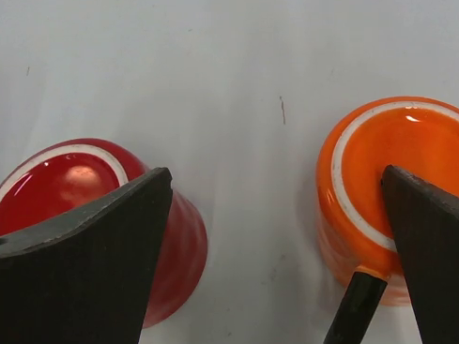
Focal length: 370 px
Prompt: Which half of the frame is the better place to drop a tool that must not touch the handle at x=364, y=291, right or left?
(a) left
(b) right
Response: a

Prompt: Put a dot at the midpoint of the handle and the mug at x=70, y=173: is the mug to the dot's right or left?
(a) right
(b) left
Response: b

Prompt: In a list sorted by decreasing x-coordinate, would an object exactly at the image centre come before or after the mug?
(a) after
(b) before
Response: b

